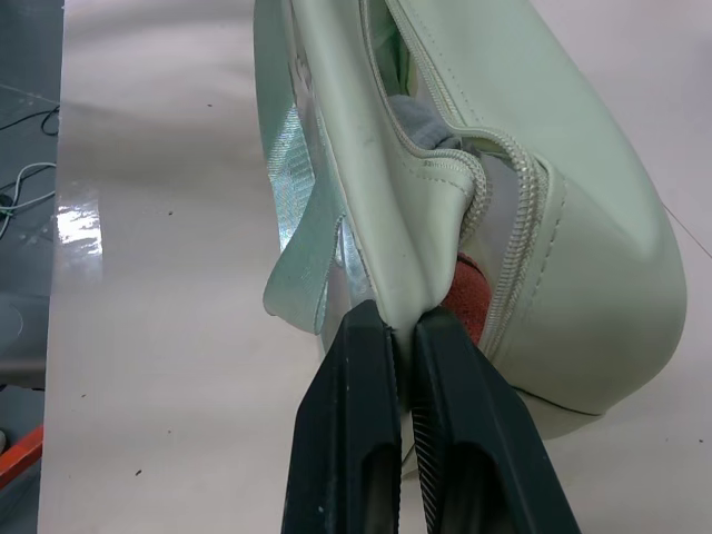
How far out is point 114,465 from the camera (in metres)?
0.200

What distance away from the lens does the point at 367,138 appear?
90 millimetres

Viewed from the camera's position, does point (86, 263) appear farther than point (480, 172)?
Yes

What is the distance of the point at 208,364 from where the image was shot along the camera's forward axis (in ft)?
0.739

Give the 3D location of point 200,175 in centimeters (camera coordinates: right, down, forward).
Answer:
(-10.2, -6.3, 30.1)

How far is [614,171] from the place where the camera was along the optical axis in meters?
0.098

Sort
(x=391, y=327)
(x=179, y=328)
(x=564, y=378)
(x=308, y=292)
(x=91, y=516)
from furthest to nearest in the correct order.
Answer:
(x=179, y=328) → (x=91, y=516) → (x=308, y=292) → (x=564, y=378) → (x=391, y=327)

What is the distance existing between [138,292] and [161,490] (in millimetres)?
108

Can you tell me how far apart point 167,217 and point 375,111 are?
222mm

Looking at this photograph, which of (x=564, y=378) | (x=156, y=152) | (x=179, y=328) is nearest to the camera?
(x=564, y=378)

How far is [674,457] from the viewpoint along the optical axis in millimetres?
197

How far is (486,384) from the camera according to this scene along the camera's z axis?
0.225ft

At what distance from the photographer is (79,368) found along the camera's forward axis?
225 millimetres

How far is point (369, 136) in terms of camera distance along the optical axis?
91 mm

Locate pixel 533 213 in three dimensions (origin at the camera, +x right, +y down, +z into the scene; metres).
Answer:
(0.036, -0.011, 0.085)

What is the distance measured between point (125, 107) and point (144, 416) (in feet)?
0.815

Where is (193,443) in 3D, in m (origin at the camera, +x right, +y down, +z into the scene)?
(-0.073, 0.082, 0.204)

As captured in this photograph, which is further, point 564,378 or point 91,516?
point 91,516

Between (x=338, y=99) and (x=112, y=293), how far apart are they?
0.212 meters

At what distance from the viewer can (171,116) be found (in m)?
0.336

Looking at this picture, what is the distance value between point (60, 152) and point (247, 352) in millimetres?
217

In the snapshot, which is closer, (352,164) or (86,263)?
(352,164)

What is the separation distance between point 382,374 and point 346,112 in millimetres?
55
